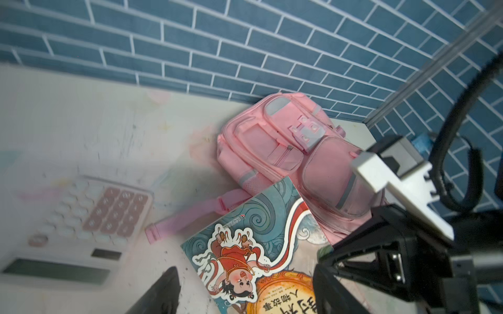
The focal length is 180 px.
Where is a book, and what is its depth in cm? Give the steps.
Position in the image: (252, 255)
Opposite edges: (213, 298), (322, 231)
Size in pixels = √((322 - 213)² + (298 - 231)²) = 128 px
Real size ≈ 14.4 cm
Depth = focal length · real size / size in pixels = 180 · 14.4 / 128 = 20.2 cm
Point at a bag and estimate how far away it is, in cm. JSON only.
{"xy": [282, 139], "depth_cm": 43.8}
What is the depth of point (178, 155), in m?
0.373
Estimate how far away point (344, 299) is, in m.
0.068
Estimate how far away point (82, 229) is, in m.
0.242
